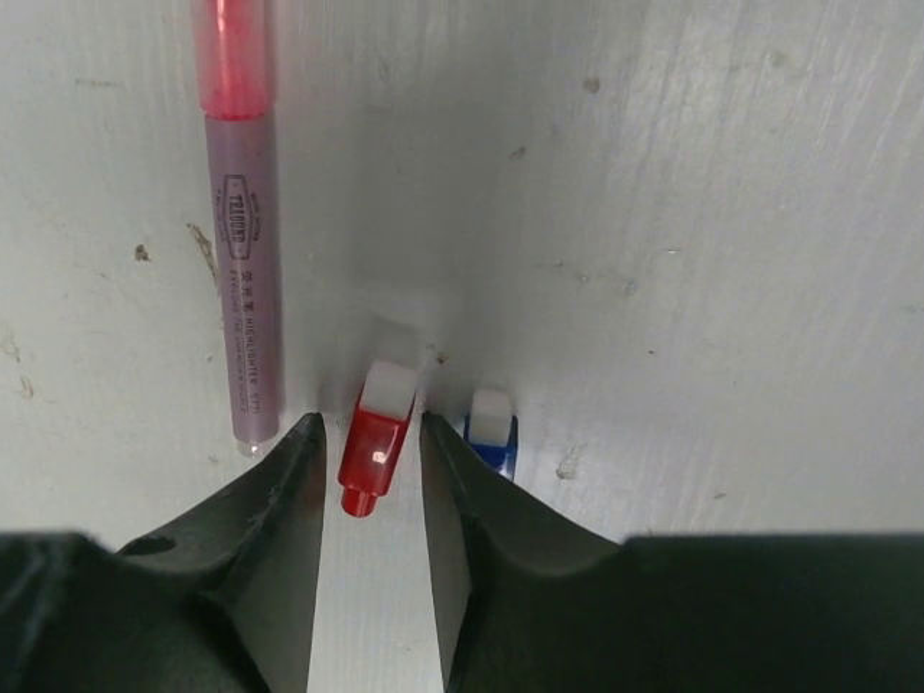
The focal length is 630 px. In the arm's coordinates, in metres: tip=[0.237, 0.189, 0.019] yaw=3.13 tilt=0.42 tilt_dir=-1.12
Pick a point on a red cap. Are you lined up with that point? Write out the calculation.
Red cap: pixel (377, 441)
Spot straight below the gripper: (375, 426)
Error right in the picture ≈ 0.001 m
Error up in the picture ≈ 0.000 m
Picture right, in the arm's axes = (cos(yaw), sin(yaw)) = (cos(3.13), sin(3.13)) = (-1.000, 0.012)
Picture up, in the arm's axes = (-sin(yaw), cos(yaw)) = (-0.012, -1.000)
Move = error right × picture right + error up × picture up = 0.001 × (-1.000, 0.012) + 0.000 × (-0.012, -1.000) = (-0.001, 0.000) m
Target = tip + move = (0.237, 0.189) + (-0.001, 0.000) = (0.236, 0.189) m
Length of the move = √((-0.001)² + 0.000²) = 0.001 m
Lined up (within 0.02 m)? 0.001 < 0.02, so yes
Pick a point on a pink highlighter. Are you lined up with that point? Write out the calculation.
Pink highlighter: pixel (243, 246)
Spot straight below the gripper: (375, 426)
Error right in the picture ≈ -0.028 m
Error up in the picture ≈ 0.044 m
Picture right, in the arm's axes = (cos(yaw), sin(yaw)) = (cos(3.13), sin(3.13)) = (-1.000, 0.012)
Picture up, in the arm's axes = (-sin(yaw), cos(yaw)) = (-0.012, -1.000)
Move = error right × picture right + error up × picture up = -0.028 × (-1.000, 0.012) + 0.044 × (-0.012, -1.000) = (0.027, -0.044) m
Target = tip + move = (0.237, 0.189) + (0.027, -0.044) = (0.264, 0.145) m
Length of the move = √(0.027² + (-0.044)²) = 0.052 m
Lined up (within 0.02 m)? 0.052 ≥ 0.02, so no
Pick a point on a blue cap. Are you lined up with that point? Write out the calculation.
Blue cap: pixel (491, 428)
Spot straight below the gripper: (375, 426)
Error right in the picture ≈ 0.027 m
Error up in the picture ≈ 0.004 m
Picture right, in the arm's axes = (cos(yaw), sin(yaw)) = (cos(3.13), sin(3.13)) = (-1.000, 0.012)
Picture up, in the arm's axes = (-sin(yaw), cos(yaw)) = (-0.012, -1.000)
Move = error right × picture right + error up × picture up = 0.027 × (-1.000, 0.012) + 0.004 × (-0.012, -1.000) = (-0.027, -0.004) m
Target = tip + move = (0.237, 0.189) + (-0.027, -0.004) = (0.210, 0.185) m
Length of the move = √((-0.027)² + (-0.004)²) = 0.027 m
Lined up (within 0.02 m)? 0.027 ≥ 0.02, so no
